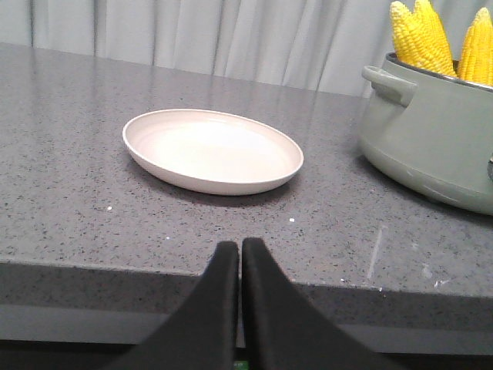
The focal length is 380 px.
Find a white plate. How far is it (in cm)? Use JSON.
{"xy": [214, 149], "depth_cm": 44.7}
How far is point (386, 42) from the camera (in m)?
0.85
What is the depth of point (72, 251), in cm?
26.6
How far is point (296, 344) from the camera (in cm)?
6.5
